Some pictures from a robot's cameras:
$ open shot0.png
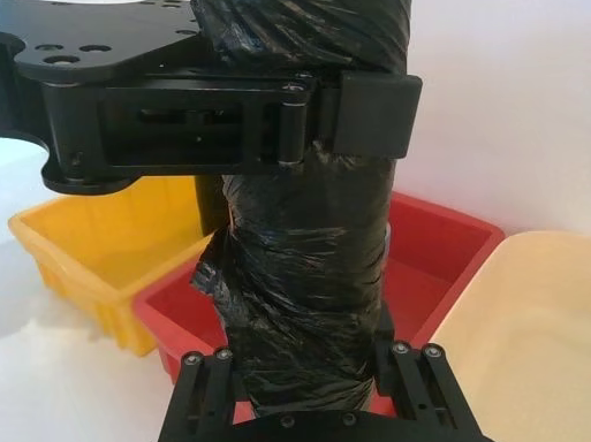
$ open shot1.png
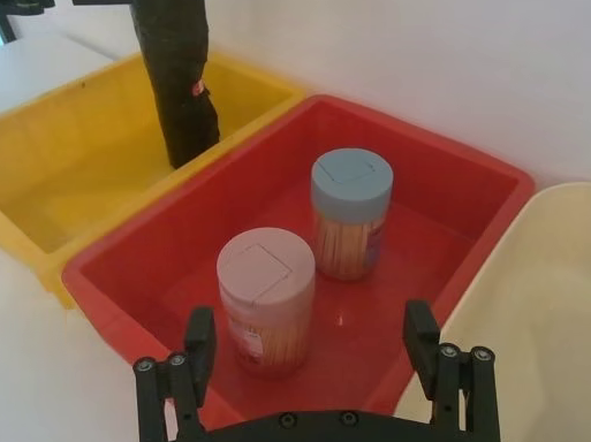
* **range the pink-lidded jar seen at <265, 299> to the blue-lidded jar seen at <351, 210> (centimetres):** 8
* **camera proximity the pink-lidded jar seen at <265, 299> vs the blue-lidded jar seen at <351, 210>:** pink-lidded jar
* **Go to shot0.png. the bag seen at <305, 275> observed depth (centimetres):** 13
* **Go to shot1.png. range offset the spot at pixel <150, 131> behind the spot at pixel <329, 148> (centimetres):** 7
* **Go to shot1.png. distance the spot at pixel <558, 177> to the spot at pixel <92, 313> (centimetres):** 30
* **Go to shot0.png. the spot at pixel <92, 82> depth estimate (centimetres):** 8
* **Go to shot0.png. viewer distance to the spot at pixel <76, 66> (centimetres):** 8
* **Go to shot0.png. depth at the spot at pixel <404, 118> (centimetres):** 10
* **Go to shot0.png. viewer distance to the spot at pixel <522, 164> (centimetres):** 36
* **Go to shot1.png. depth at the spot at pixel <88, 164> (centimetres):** 41
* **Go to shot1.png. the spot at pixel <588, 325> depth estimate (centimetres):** 30
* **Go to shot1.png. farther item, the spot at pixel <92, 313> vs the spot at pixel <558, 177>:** spot at pixel <558, 177>
